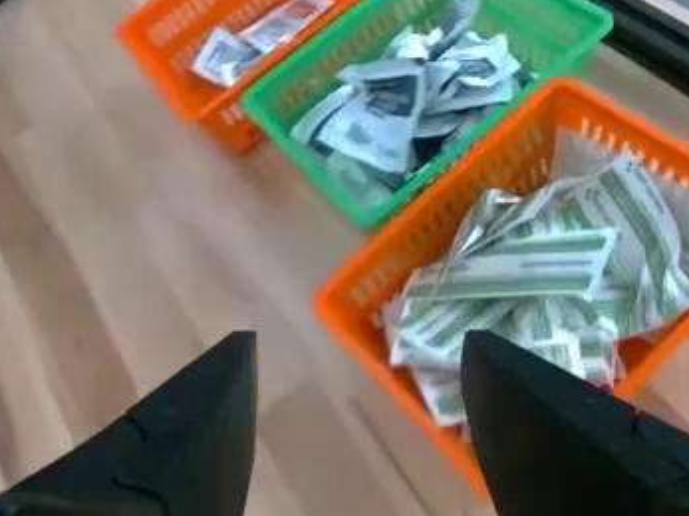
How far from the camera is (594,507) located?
69mm

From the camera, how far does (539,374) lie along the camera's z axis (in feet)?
0.287

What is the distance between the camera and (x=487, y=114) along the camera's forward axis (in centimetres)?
30.9

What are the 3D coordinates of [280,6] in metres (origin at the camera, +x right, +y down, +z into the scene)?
(-0.044, -0.172, 0.434)

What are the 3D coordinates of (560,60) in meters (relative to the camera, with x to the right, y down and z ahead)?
(0.096, -0.088, 0.290)

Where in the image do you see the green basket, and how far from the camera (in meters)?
(425, 76), 0.298 meters

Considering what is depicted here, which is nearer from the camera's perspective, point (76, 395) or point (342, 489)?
point (342, 489)

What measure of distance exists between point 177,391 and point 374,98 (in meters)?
0.263

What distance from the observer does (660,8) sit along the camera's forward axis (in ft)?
1.120

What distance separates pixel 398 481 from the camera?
0.285 meters

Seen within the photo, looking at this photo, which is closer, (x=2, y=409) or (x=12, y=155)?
(x=2, y=409)

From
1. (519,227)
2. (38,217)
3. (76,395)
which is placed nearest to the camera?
(519,227)

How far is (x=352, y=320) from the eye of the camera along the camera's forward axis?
0.926 feet

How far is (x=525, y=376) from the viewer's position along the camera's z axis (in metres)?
0.087

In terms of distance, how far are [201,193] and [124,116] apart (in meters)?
0.103

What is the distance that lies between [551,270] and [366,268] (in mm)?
75

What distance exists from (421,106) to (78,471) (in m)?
0.258

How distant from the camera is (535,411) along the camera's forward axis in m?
0.080
